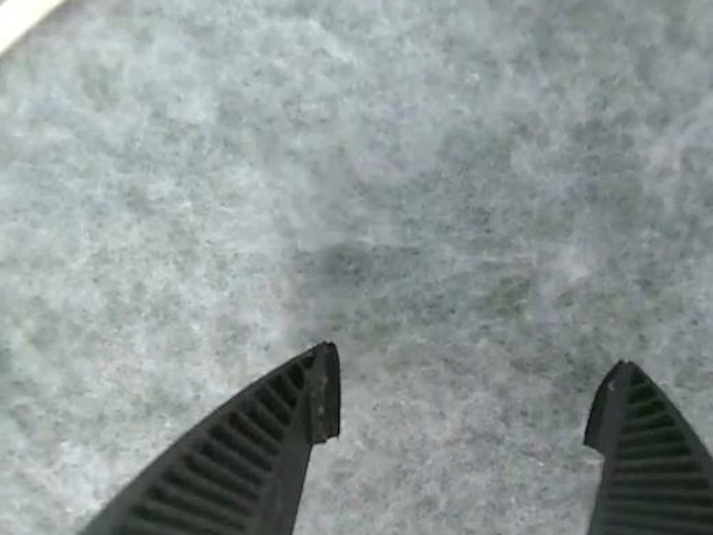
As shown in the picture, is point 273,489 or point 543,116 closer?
point 273,489

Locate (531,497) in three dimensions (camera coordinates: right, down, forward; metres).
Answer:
(0.037, 0.049, 0.130)

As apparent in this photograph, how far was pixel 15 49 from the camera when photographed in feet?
0.398

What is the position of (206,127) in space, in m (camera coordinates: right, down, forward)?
(-0.029, -0.027, 0.121)

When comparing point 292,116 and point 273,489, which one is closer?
point 273,489

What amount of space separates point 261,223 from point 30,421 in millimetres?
65

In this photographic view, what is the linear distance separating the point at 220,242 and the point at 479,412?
0.064m

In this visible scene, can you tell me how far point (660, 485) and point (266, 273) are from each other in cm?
7.9

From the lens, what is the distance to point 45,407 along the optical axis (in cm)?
13.3

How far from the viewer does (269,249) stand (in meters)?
0.124

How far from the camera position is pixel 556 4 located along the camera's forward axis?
0.113 meters

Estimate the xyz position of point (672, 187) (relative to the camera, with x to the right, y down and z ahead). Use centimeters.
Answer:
(6.1, -1.5, 11.7)

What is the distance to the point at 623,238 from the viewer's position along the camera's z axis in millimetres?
119

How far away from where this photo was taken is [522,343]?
12.4 centimetres

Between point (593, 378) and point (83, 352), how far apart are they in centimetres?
10.5

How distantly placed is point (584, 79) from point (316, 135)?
2.04 inches

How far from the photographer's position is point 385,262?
12.3 cm

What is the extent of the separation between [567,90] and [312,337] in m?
0.070

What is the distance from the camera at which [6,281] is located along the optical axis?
5.08 inches

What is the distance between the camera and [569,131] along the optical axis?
0.382 feet
